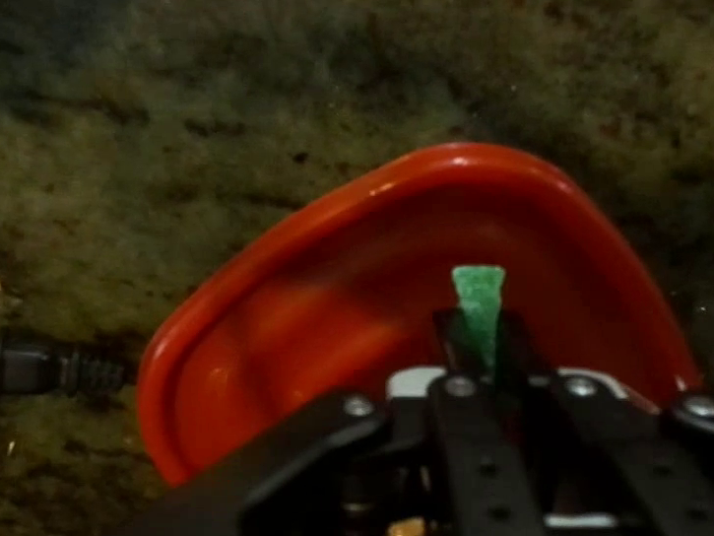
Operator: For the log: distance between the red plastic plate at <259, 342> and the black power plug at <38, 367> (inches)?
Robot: Roughly 2.4 in in a straight line.
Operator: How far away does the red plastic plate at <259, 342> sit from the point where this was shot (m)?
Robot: Its depth is about 0.210 m.
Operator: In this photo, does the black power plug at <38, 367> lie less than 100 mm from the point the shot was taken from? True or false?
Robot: false
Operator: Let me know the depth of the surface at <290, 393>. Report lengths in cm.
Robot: Close to 21.9 cm.
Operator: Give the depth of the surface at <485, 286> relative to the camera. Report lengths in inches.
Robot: The surface at <485, 286> sits about 6.2 in away.
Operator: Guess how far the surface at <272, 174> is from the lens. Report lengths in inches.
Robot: Maybe 7.9 in.
